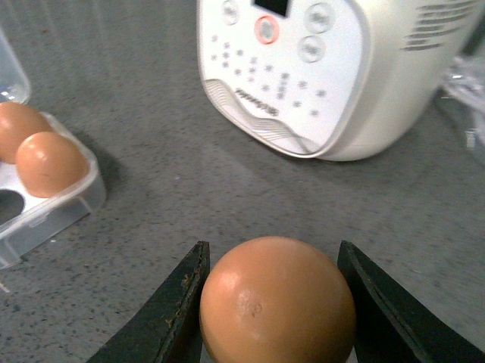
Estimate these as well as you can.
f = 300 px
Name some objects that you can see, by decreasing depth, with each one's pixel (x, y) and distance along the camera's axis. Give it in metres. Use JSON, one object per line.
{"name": "white kitchen appliance", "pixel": [339, 80], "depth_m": 0.193}
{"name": "clear plastic egg tray", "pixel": [26, 221], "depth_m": 0.187}

